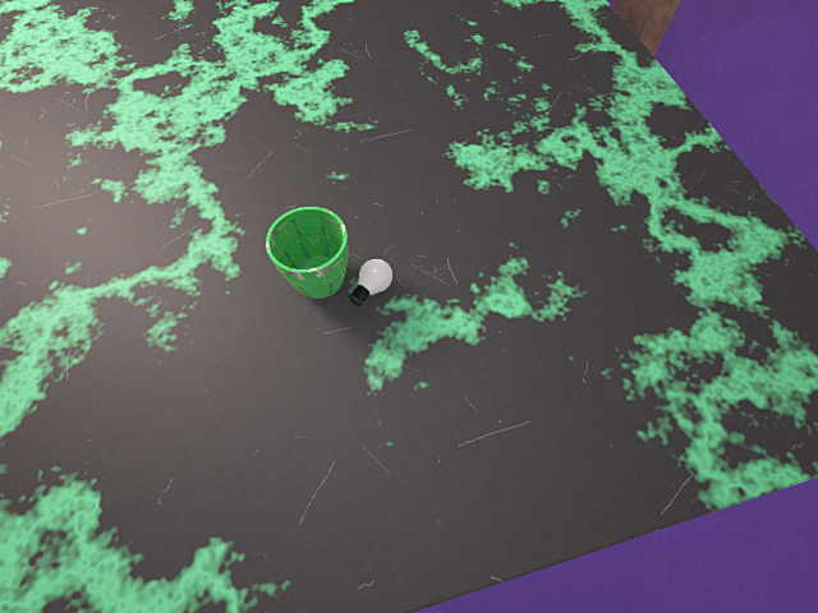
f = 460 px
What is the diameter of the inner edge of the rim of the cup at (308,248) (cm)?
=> 5.9
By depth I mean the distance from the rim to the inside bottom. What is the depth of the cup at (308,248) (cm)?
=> 5.6
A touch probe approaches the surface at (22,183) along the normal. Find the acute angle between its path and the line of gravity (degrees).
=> 0
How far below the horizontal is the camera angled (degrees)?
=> 62
